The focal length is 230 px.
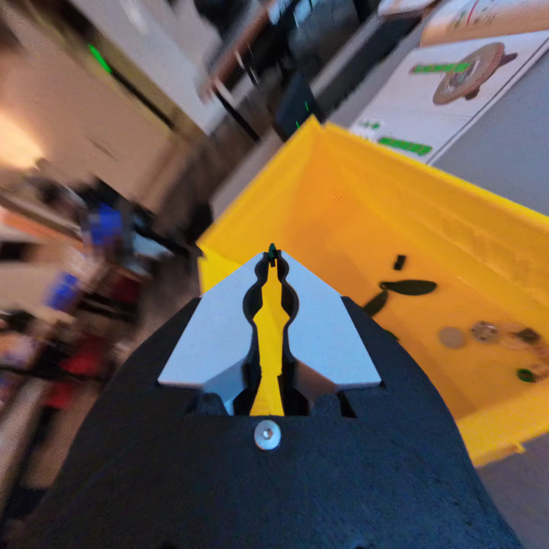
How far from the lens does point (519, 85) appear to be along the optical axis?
22.3cm

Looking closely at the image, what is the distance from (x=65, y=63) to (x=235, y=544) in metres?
7.786

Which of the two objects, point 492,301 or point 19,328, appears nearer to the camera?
point 492,301

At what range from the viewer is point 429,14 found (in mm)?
365

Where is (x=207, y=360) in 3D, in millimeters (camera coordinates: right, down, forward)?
(-20, 26, 71)

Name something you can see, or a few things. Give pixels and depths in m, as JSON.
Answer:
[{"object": "yellow bin", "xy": [386, 214], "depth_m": 0.235}]

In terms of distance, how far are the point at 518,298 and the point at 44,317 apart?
3.359 meters

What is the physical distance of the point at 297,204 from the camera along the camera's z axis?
12.45 inches

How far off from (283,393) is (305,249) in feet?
0.594

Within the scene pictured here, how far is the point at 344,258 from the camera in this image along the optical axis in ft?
0.885

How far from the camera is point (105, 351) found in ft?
9.355

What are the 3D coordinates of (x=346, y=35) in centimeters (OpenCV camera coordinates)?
(65.7, -219.3, 211.4)

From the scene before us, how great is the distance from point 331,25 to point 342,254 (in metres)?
3.458

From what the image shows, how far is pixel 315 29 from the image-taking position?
107.47 inches

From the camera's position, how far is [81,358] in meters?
2.724

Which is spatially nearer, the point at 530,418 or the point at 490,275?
the point at 530,418

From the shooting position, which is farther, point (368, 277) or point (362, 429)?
point (368, 277)

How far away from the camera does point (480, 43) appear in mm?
266
